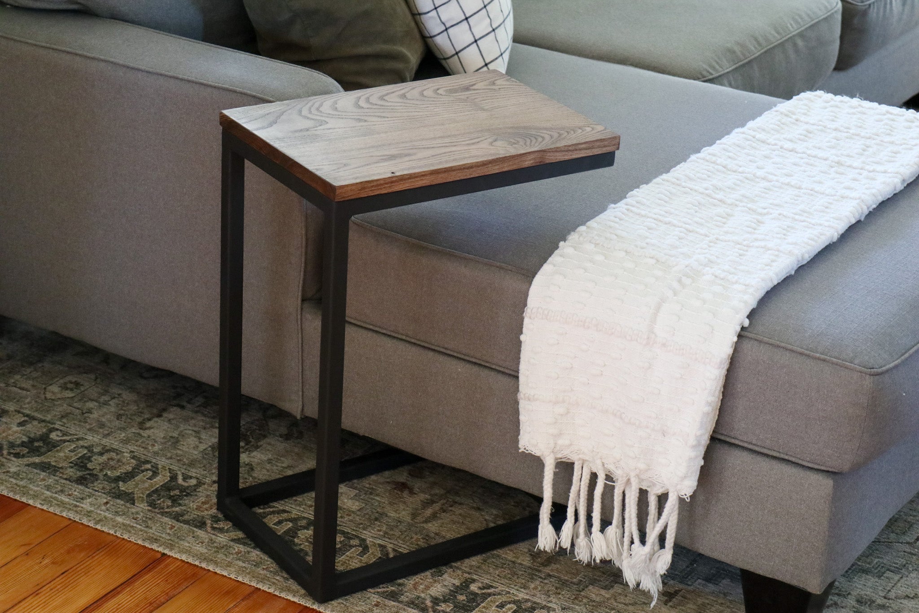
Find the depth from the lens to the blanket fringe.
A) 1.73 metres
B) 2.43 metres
B
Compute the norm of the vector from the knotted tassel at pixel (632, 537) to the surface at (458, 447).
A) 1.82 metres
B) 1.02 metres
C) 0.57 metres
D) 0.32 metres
D
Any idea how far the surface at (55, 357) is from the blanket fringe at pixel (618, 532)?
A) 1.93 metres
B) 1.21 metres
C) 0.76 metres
B
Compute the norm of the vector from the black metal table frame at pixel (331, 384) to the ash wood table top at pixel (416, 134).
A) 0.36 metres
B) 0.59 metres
A
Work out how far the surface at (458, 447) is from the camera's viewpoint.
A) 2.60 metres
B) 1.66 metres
A
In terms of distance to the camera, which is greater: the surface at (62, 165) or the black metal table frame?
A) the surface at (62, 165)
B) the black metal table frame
A
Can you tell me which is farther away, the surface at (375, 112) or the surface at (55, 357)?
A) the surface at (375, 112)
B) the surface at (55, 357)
B
